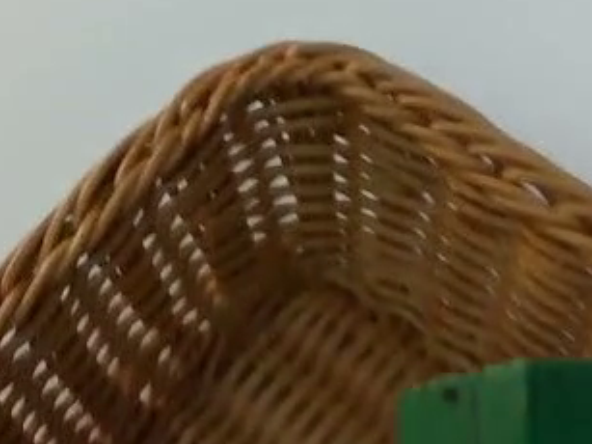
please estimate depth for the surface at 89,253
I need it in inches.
10.8 inches
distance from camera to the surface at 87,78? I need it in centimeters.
38.0 centimeters
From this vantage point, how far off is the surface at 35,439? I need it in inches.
11.1 inches
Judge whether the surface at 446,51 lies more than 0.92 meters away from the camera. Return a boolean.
false
